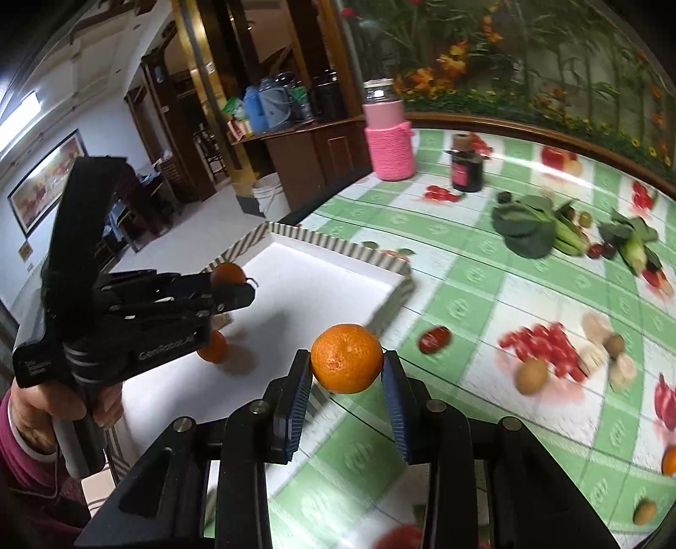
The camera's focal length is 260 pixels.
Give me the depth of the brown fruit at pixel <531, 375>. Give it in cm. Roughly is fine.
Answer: 14 centimetres.
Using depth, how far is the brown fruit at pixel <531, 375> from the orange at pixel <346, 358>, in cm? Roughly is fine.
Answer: 14 centimetres.
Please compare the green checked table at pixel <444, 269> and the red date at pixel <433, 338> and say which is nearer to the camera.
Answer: The red date.
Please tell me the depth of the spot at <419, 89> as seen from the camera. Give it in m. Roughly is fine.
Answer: 0.92 metres.
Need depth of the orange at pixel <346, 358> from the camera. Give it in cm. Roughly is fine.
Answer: 11 centimetres.
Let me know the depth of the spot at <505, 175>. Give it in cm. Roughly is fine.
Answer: 38 centimetres.
